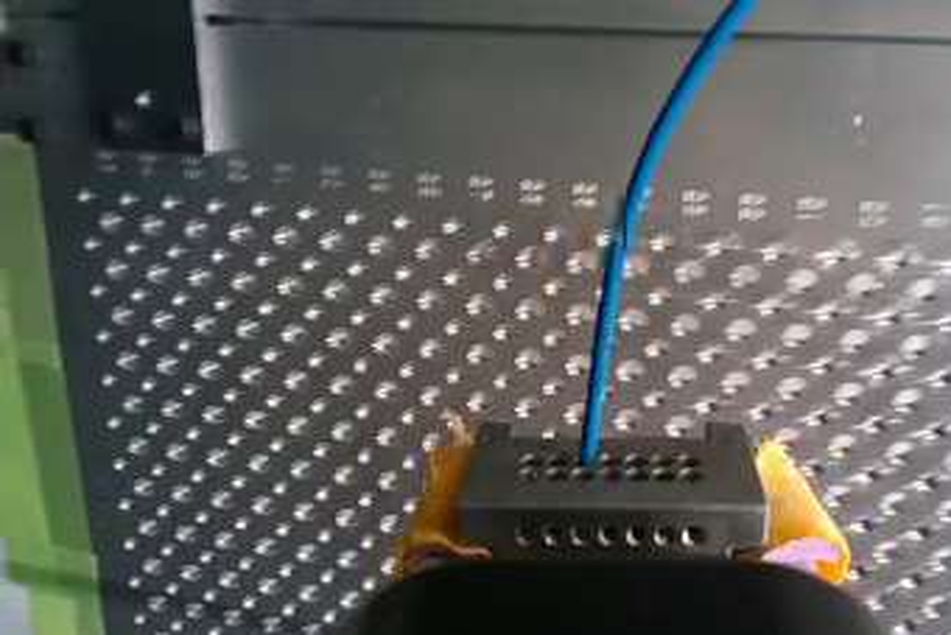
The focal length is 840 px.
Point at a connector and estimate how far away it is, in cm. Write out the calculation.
Location: (611, 485)
Edge pixels: (460, 490), (762, 490)
Apparent size = 762 - 460 = 302 px
Real size ≈ 4.1 cm
Depth = focal length · real size / apparent size = 840 · 4.1 / 302 = 11.4 cm
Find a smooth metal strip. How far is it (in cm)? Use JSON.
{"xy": [843, 96], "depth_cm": 27.8}
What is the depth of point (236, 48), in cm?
31.8
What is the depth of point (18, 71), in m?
0.339
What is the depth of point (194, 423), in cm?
36.7
